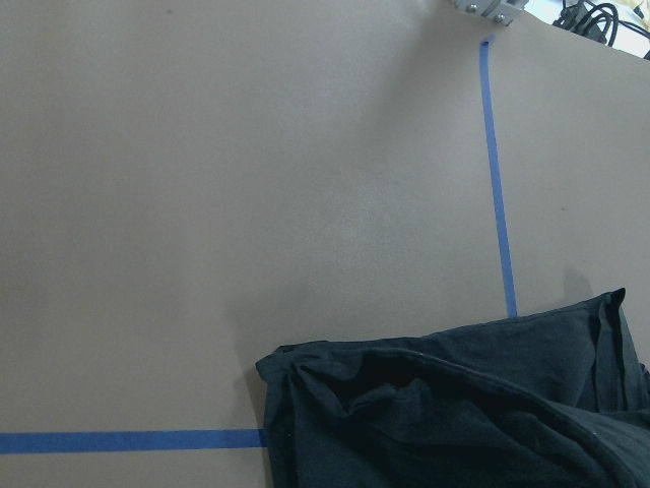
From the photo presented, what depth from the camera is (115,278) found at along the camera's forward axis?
274 mm

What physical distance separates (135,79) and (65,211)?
102 mm

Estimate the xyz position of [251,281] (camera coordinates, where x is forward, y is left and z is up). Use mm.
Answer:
(303, 47, -22)

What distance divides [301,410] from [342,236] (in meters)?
0.121

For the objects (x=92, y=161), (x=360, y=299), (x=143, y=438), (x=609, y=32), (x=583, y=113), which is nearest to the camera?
(x=143, y=438)

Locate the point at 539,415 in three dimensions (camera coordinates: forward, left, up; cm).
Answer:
(24.9, -11.3, -8.9)

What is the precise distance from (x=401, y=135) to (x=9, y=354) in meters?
0.301

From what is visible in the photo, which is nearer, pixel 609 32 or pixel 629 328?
pixel 629 328

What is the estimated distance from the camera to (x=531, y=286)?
38.7 cm

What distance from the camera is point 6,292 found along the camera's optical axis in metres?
0.252

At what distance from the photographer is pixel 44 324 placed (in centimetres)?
25.4

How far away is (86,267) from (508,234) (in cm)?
31.4

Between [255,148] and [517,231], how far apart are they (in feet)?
0.747

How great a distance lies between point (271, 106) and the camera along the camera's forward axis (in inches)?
13.58

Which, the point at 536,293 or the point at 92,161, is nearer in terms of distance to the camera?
the point at 92,161

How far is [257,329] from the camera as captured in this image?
0.970 feet

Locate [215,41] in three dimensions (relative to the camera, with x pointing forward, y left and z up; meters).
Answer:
(0.344, 0.080, 0.150)

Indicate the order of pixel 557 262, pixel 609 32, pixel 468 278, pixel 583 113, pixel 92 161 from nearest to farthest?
pixel 92 161, pixel 468 278, pixel 557 262, pixel 583 113, pixel 609 32

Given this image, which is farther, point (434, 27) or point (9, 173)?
point (434, 27)

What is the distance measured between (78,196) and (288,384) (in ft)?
0.548

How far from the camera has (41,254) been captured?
10.37 inches

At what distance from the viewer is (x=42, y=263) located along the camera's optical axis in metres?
0.262

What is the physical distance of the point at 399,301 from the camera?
0.338 meters
